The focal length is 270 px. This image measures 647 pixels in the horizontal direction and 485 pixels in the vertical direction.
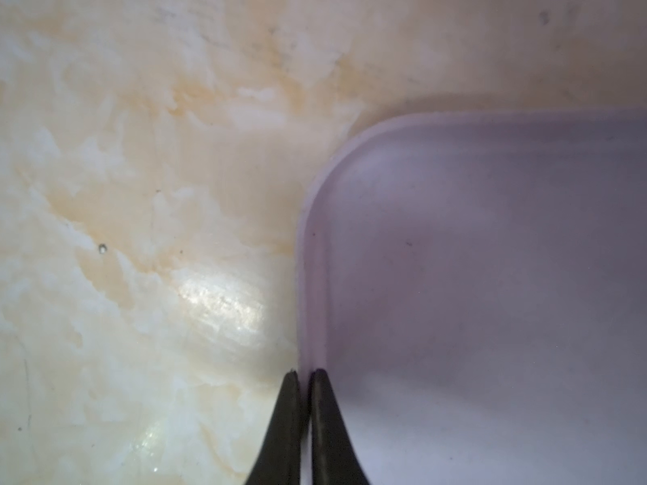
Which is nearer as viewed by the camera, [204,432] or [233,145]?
[233,145]

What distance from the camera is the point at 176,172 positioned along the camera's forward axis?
0.094 meters

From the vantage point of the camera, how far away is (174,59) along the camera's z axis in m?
0.087

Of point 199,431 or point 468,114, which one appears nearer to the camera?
point 468,114

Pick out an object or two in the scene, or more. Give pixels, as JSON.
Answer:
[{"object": "tray", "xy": [312, 252]}]

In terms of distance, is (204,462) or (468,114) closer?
(468,114)

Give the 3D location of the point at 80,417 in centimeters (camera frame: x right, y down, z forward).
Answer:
(-10.7, 7.2, 11.5)

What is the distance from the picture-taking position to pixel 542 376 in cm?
10.4

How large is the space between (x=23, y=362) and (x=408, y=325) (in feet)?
0.530

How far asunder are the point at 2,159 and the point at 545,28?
191 mm

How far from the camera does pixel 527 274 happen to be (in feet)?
0.319

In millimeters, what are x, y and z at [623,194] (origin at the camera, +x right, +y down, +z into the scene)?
(96, -15, 93)

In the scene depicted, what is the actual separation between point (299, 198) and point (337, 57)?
4.4 centimetres

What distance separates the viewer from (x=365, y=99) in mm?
89

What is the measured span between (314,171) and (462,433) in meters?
0.107

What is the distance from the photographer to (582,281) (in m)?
0.098

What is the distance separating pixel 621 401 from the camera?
0.348ft

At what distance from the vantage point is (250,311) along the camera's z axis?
104 mm
